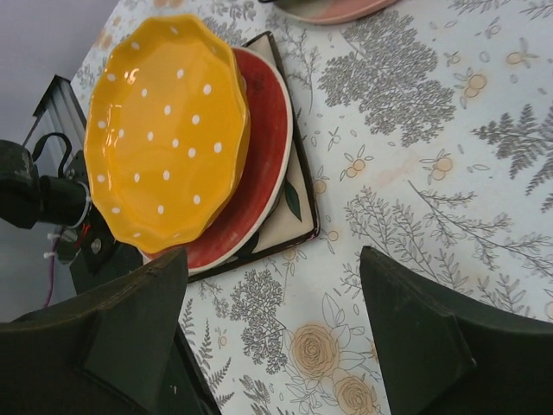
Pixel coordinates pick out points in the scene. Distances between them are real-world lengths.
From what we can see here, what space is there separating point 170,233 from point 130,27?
1.312 feet

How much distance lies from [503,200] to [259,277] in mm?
189

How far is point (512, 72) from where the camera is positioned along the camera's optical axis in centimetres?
21.7

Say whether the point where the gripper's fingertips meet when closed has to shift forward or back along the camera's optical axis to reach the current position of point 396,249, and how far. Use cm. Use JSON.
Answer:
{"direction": "forward", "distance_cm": 8.7}

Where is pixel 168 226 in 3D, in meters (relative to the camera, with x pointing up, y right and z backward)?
(-0.013, -0.092, -0.290)

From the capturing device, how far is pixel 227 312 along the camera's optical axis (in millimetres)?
308

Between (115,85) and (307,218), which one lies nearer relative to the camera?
(307,218)

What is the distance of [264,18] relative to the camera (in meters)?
0.35

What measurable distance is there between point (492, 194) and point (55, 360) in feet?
0.77

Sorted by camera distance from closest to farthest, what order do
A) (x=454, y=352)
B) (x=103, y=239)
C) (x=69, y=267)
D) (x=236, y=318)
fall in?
(x=454, y=352)
(x=236, y=318)
(x=103, y=239)
(x=69, y=267)

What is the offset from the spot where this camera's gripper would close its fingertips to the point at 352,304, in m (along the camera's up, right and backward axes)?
(-0.049, 0.056, -0.097)

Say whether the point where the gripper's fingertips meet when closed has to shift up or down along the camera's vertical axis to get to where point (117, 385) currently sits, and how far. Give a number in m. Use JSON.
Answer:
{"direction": "down", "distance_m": 0.024}

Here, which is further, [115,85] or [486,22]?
[115,85]

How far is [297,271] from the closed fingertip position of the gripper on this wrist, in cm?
13.2

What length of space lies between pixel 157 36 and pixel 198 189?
0.14 meters

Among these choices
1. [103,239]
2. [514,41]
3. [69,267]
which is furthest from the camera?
[69,267]

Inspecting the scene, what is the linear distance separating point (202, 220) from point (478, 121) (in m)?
0.21

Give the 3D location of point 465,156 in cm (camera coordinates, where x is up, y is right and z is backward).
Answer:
(3.6, 12.5, -22.3)

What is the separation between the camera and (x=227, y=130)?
0.26 meters

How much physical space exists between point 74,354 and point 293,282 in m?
0.22

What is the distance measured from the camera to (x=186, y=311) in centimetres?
33.6

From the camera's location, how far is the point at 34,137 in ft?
2.13

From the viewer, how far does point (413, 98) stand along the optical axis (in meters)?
0.25

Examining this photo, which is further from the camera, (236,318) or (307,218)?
(236,318)

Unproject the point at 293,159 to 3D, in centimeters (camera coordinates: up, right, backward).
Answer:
(4.2, 1.3, -27.7)

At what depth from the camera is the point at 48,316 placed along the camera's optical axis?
2.88 inches

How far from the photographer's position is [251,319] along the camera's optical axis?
0.957ft
